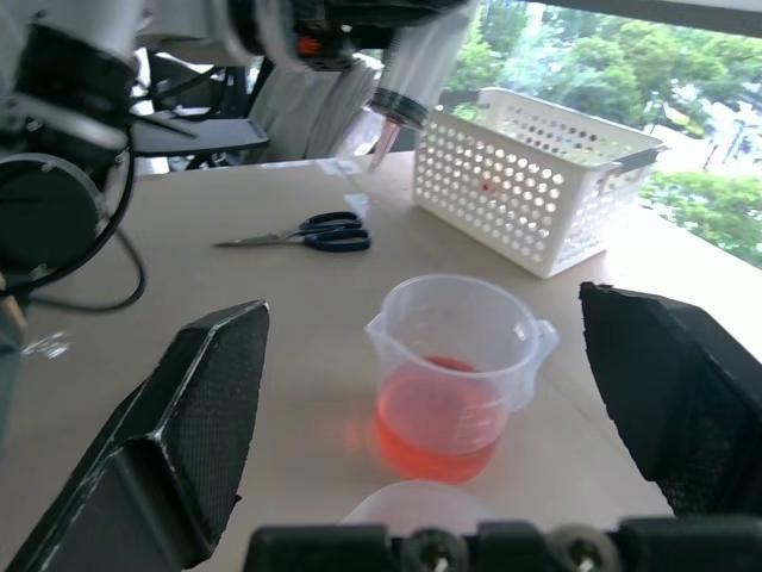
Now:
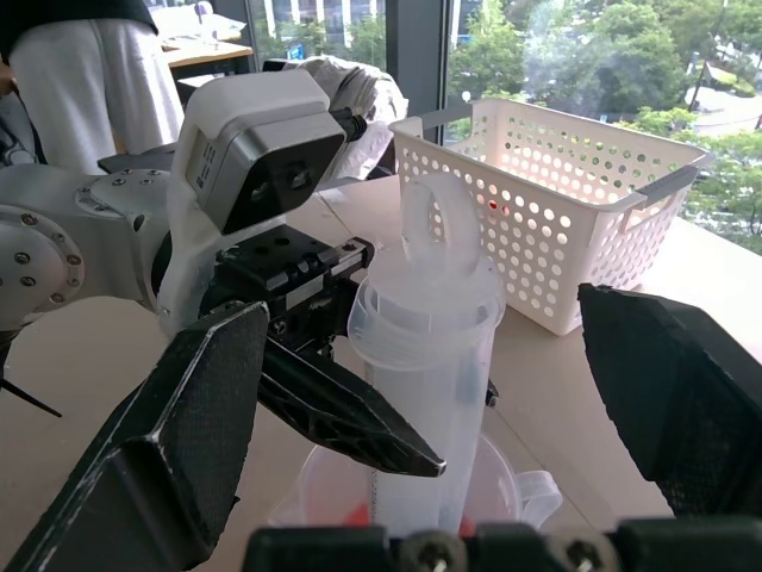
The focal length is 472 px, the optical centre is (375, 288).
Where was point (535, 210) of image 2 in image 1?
[534, 170]
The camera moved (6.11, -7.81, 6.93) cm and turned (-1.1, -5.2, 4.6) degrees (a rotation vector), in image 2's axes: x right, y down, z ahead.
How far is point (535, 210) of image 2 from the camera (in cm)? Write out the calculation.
Same point in image 1: (534, 170)
Lens distortion: small
Corrected for the turn = (534, 170) rotated by (1.1, 5.2, -4.6) degrees = (573, 141)
Disparity in y = 141 - 210 = -69 px
Pixels from centre = 141 - 288 = -147 px
Depth = (focal length * move down - pixels from centre * move ahead) / disparity = (472 * (-7.81) - (-147) * 6.93) / (-69) = (-3686.32 - (-1018.71)) / (-69) = -2667.61 / (-69) = 38.7 cm
